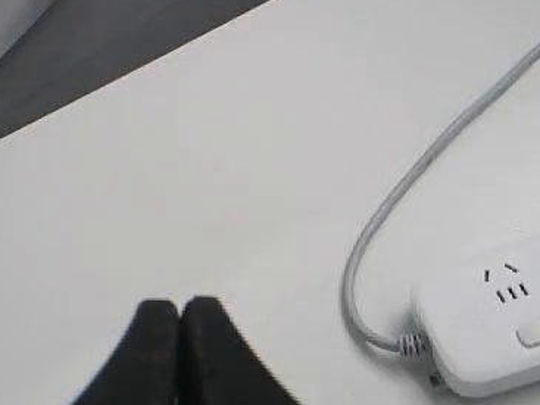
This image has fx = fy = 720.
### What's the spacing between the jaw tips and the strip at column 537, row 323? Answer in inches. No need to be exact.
14

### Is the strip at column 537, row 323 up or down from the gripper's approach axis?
down

